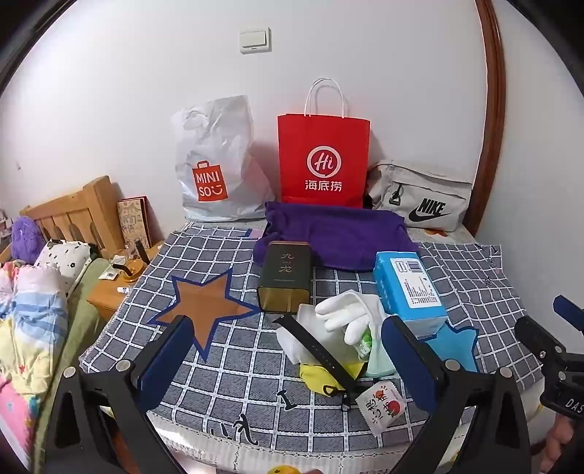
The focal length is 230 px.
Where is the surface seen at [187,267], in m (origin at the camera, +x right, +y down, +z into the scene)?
(-0.215, 0.030, 0.442)

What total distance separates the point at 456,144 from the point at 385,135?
27.6cm

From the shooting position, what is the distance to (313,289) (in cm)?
39.8

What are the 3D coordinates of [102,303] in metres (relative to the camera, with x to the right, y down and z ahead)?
(-0.633, 0.169, 0.555)

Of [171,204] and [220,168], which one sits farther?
[171,204]

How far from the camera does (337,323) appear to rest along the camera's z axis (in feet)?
0.857

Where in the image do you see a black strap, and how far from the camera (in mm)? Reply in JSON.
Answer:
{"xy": [317, 353], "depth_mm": 252}

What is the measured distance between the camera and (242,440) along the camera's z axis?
7.52 inches

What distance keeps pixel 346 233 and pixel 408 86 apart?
50.1cm

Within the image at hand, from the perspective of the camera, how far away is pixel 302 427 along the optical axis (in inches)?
8.27

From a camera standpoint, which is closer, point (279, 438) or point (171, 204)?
point (279, 438)

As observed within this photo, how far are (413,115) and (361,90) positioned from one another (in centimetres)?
17.9

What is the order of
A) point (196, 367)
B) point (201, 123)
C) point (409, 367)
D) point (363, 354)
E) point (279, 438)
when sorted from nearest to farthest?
point (409, 367), point (279, 438), point (363, 354), point (196, 367), point (201, 123)

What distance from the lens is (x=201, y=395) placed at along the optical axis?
0.237 metres

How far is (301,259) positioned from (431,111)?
0.629 metres

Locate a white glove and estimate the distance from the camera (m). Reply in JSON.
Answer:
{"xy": [341, 314], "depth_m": 0.268}

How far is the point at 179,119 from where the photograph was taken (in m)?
0.416

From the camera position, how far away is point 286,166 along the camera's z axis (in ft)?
1.786

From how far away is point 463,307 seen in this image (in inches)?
12.79
